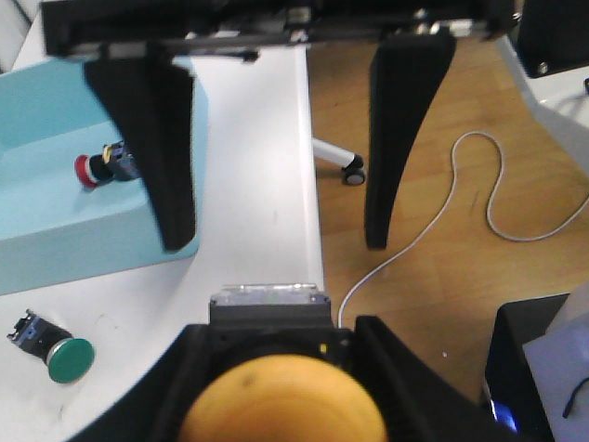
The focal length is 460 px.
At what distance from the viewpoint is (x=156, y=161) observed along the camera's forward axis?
163mm

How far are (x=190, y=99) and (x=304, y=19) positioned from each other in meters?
0.056

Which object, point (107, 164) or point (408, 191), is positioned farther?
point (408, 191)

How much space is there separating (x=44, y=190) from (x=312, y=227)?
0.316 metres

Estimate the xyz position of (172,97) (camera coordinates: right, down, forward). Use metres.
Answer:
(-0.044, -0.044, 0.163)

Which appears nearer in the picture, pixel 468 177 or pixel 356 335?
pixel 356 335

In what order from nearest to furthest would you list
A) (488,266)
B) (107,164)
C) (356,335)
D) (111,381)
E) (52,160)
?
(356,335) < (111,381) < (107,164) < (52,160) < (488,266)

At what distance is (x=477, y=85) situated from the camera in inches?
53.82

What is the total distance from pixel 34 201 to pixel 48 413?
24.1cm

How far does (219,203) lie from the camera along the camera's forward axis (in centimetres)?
41.6

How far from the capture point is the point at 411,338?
42.10 inches

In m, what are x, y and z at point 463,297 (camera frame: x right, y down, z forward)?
(0.394, 0.178, 1.084)

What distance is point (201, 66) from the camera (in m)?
0.529

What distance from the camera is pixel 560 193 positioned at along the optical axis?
3.737 ft

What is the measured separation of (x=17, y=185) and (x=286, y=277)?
354 mm

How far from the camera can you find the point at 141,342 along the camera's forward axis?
365 millimetres

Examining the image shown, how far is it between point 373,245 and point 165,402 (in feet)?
0.417

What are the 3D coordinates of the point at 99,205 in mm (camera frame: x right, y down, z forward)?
(-201, -16, 476)

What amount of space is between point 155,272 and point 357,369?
31.7 centimetres

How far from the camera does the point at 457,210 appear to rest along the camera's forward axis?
1.187 meters

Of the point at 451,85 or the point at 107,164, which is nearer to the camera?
the point at 107,164

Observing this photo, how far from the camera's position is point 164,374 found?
0.287ft

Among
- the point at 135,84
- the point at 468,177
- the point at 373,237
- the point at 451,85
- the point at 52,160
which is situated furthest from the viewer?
the point at 451,85
